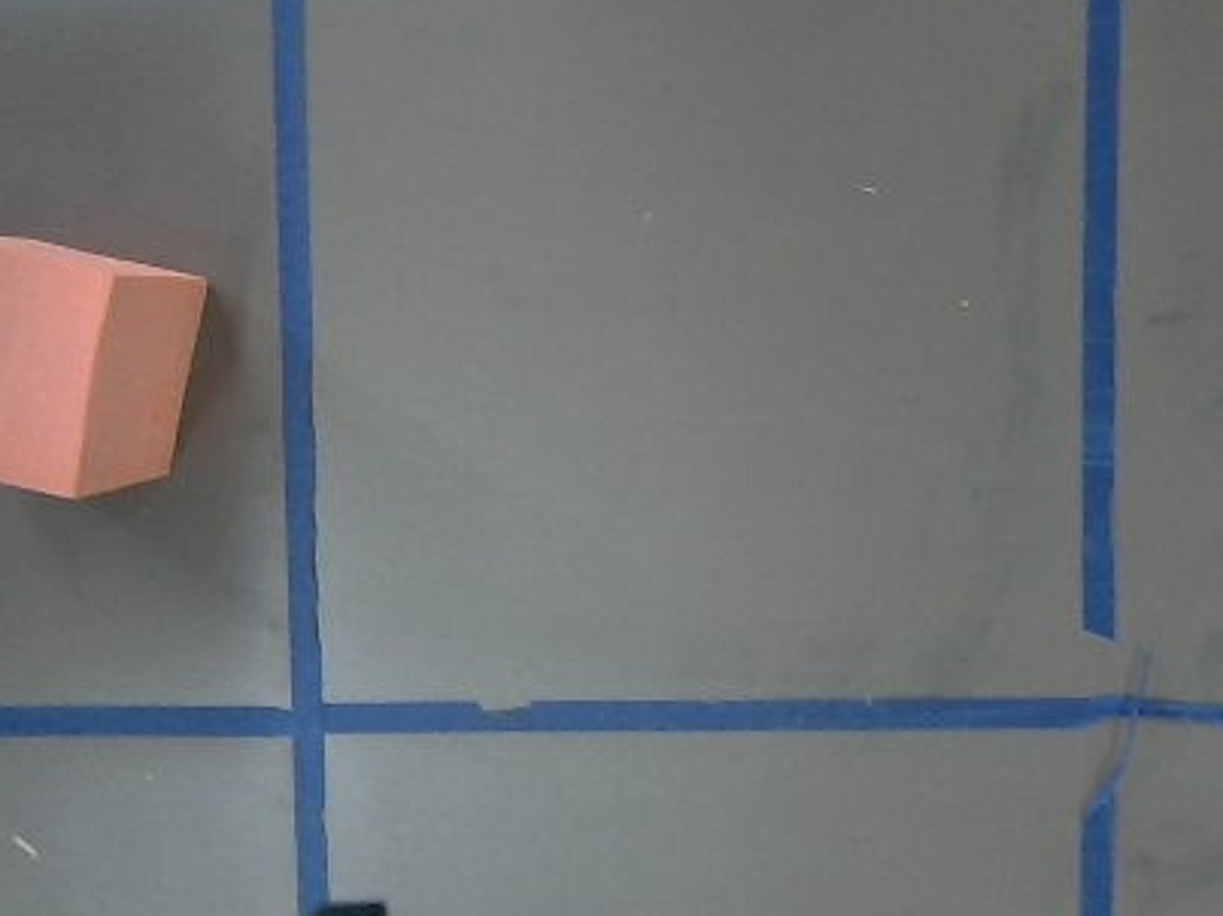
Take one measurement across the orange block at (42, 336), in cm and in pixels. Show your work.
Actual span ≈ 6.3 cm
Edges: (12, 483), (60, 251)
Span in pixels = √((60 - 12)² + (483 - 251)²) = 237 px
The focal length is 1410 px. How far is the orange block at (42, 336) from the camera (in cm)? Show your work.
Distance from the camera = focal length × actual span / span in pixels = 1410 × 6.3 / 237 = 37.5 cm
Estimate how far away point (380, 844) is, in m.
0.442
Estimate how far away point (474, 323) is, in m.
0.428
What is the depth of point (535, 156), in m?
0.423
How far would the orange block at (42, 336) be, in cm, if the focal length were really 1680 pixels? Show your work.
Distance from the camera = focal length × actual span / span in pixels = 1680 × 6.3 / 237 = 44.7 cm
